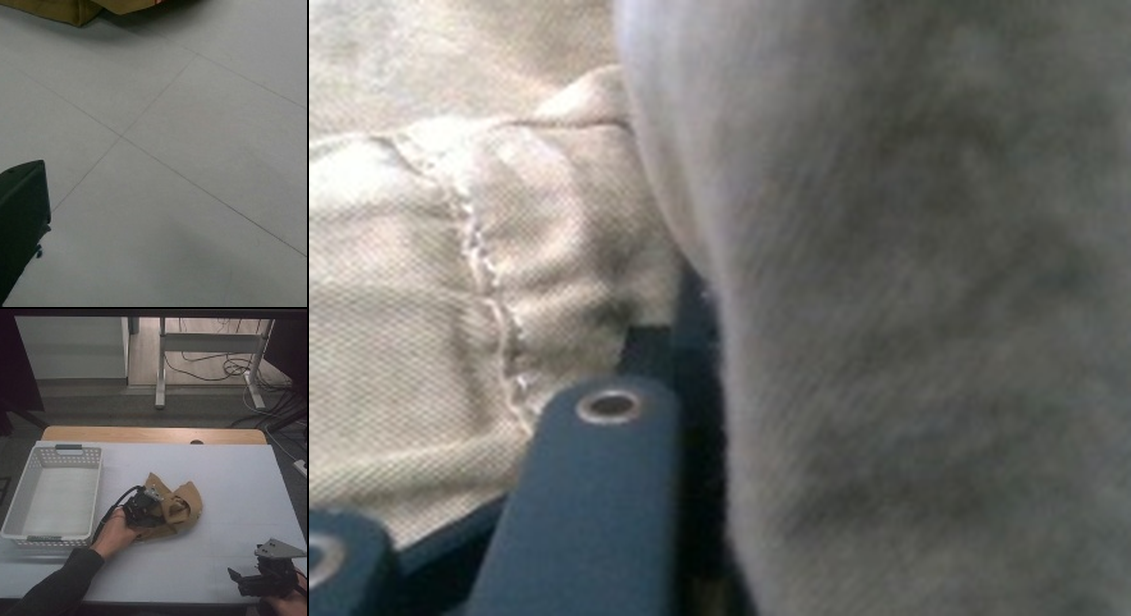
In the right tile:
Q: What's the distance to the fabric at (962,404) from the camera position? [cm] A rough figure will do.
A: Roughly 5 cm.
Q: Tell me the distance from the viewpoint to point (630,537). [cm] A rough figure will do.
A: Roughly 6 cm.
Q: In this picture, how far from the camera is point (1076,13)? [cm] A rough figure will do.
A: Roughly 5 cm.
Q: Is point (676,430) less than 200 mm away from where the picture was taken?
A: Yes.
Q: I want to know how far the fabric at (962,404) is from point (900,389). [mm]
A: Roughly 4 mm.
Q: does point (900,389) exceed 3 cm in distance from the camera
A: Yes.
